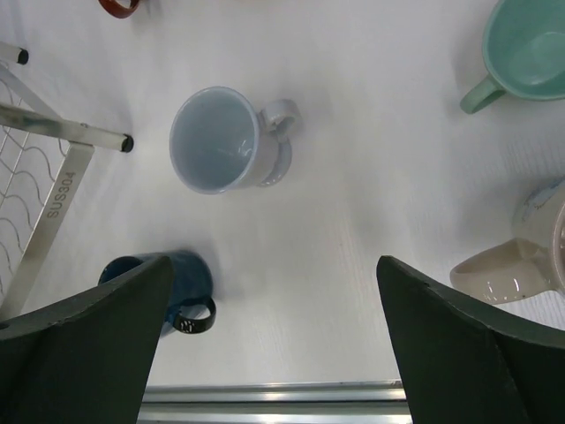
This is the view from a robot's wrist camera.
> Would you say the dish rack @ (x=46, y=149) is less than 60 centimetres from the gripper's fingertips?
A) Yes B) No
A
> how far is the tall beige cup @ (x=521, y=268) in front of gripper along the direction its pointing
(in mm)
10 millimetres.
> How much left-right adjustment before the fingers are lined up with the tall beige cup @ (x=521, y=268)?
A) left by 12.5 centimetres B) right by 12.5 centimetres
B
